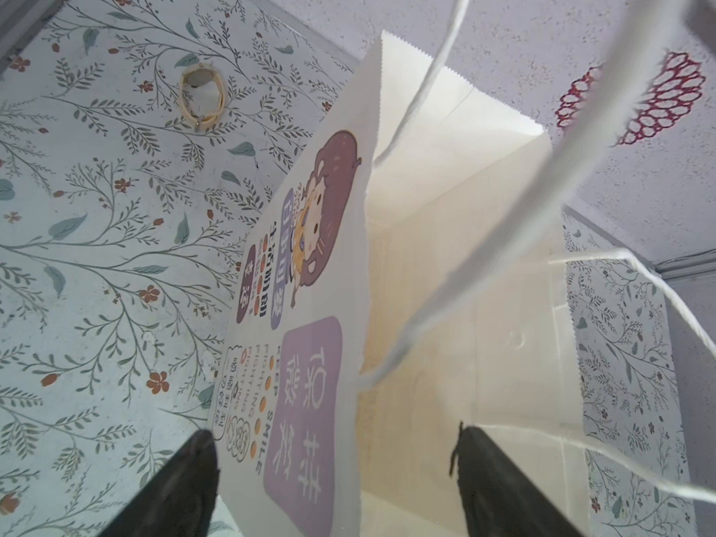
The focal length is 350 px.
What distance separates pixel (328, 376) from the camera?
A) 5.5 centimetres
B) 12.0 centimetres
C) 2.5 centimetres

B) 12.0 centimetres

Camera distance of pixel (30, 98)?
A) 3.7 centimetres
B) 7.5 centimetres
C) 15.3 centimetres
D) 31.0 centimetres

D) 31.0 centimetres

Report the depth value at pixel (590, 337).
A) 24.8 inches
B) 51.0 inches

A) 24.8 inches

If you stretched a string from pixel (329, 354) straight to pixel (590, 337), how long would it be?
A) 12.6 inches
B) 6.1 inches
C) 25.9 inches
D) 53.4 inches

C) 25.9 inches

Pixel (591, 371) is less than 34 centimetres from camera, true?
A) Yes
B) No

B) No

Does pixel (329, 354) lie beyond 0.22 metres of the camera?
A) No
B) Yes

A) No

